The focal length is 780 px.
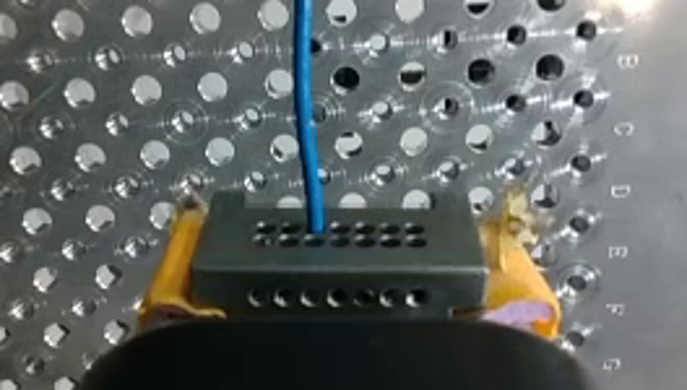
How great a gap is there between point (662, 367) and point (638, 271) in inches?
1.57

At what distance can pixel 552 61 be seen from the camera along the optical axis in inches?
9.92

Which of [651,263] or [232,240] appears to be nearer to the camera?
[232,240]

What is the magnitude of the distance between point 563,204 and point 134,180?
0.143 metres

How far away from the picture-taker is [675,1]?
0.246 metres

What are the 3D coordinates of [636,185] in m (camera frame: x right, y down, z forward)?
(0.099, -0.003, 0.265)

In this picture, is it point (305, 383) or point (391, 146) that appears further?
point (391, 146)

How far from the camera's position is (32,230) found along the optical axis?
9.94 inches

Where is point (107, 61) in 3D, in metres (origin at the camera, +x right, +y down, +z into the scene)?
(-0.072, -0.041, 0.239)

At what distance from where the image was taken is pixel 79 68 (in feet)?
0.781

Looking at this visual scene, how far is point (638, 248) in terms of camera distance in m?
0.272

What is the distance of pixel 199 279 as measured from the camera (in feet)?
0.362

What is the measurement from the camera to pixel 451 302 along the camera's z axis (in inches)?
4.40

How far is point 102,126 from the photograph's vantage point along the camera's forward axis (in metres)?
0.243

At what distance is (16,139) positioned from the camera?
244 millimetres

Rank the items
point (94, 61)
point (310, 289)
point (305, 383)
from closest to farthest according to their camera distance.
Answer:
point (305, 383)
point (310, 289)
point (94, 61)

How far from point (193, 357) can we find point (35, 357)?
8.16 inches

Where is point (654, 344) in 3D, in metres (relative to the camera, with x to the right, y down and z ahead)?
(0.112, 0.054, 0.283)

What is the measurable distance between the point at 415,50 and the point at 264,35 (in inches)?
1.84

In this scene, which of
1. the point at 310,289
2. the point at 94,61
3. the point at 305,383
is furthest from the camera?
the point at 94,61

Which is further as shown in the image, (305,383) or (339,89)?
(339,89)

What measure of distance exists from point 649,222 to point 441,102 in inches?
3.34

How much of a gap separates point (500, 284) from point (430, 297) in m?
0.011
